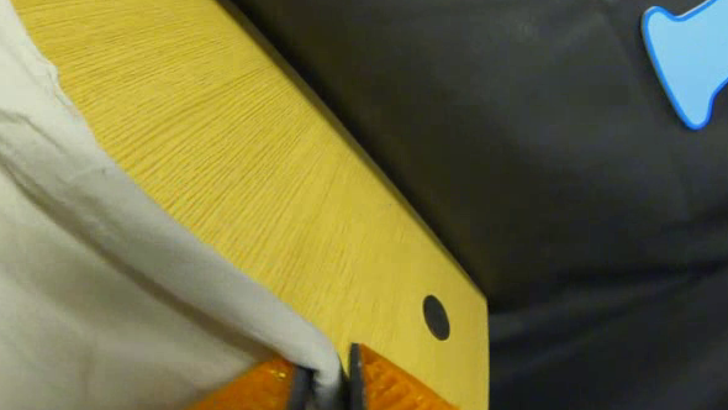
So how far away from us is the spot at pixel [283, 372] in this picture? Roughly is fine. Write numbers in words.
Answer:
one hundred eight millimetres
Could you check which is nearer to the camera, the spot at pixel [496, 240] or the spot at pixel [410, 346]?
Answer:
the spot at pixel [410, 346]
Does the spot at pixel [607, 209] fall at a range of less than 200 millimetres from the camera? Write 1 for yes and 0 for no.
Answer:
0
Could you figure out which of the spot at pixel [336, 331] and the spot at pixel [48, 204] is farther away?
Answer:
the spot at pixel [336, 331]
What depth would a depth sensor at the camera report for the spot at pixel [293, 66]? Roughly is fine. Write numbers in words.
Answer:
three hundred eighty-three millimetres
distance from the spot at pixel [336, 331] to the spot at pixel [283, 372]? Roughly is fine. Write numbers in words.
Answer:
one hundred seventy-one millimetres
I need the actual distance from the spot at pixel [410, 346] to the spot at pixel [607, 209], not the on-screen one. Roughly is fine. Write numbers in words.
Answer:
two hundred ninety-two millimetres
